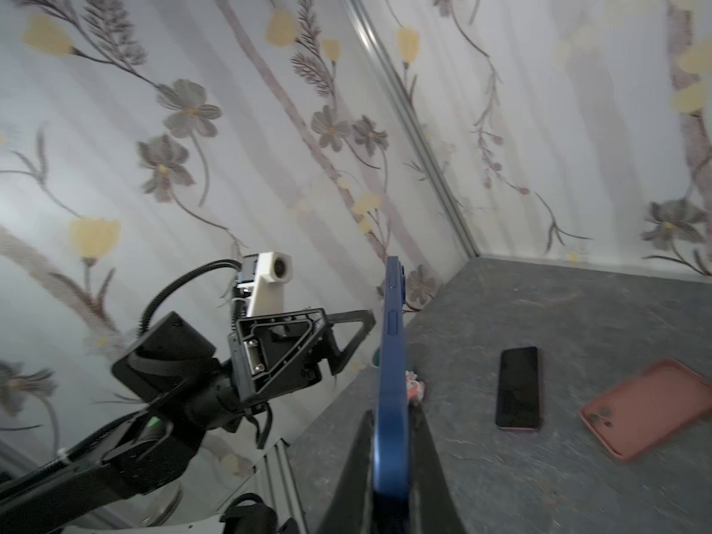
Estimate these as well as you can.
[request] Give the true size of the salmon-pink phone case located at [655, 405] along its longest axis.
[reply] 6.0in.
